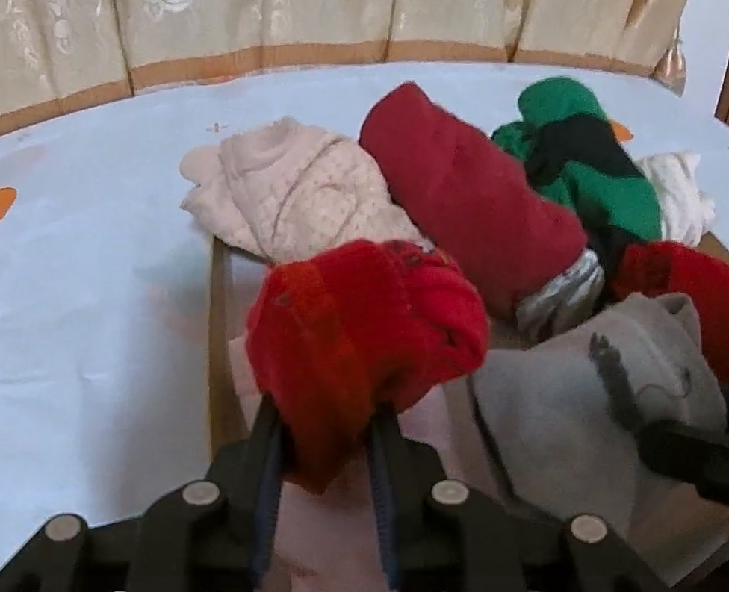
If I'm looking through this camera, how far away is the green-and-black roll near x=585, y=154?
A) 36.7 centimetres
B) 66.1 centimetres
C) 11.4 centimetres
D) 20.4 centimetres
D
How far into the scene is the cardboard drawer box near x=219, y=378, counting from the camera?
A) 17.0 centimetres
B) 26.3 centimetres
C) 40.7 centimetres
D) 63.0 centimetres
A
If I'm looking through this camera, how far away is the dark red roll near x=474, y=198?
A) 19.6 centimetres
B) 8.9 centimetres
A
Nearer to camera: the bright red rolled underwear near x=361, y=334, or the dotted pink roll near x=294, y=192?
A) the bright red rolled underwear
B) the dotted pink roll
A
